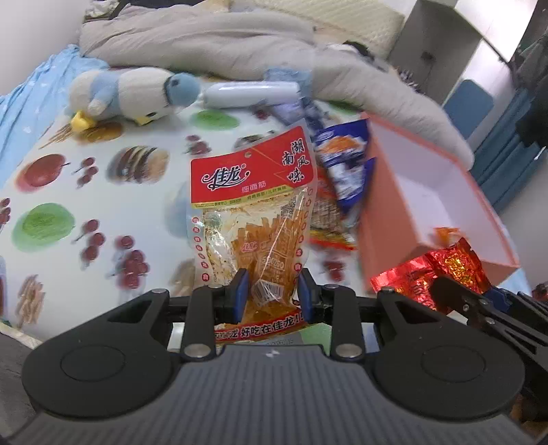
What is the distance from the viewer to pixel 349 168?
0.418 meters

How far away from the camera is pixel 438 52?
4.903ft

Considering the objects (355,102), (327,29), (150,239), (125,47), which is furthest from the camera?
(327,29)

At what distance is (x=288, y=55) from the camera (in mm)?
646

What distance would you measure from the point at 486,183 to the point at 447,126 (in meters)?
1.602

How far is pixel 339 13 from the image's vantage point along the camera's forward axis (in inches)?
55.51

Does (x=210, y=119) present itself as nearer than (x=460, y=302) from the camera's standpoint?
No

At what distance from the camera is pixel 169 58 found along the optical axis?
572 mm

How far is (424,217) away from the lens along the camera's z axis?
0.505m

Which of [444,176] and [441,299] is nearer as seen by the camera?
[441,299]

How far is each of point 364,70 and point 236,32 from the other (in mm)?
442

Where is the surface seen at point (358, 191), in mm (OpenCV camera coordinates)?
(136, -39, 397)

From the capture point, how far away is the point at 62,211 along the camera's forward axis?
0.267 metres

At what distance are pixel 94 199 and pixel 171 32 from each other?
1.857 feet

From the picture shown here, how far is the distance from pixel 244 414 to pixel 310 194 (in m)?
0.144

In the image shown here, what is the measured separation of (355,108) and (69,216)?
2.766 ft

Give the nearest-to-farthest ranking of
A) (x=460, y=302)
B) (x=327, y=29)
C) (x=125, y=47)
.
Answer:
(x=460, y=302), (x=125, y=47), (x=327, y=29)

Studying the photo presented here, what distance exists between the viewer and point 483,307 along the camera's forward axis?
4.48 inches

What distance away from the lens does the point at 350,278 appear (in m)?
0.345

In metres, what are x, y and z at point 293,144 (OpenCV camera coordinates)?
(0.015, -0.052, 0.185)

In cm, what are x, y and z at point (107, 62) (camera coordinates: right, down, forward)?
(-51.3, -47.2, 56.1)

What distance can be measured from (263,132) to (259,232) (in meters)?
0.402

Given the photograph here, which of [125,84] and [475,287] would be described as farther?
[125,84]
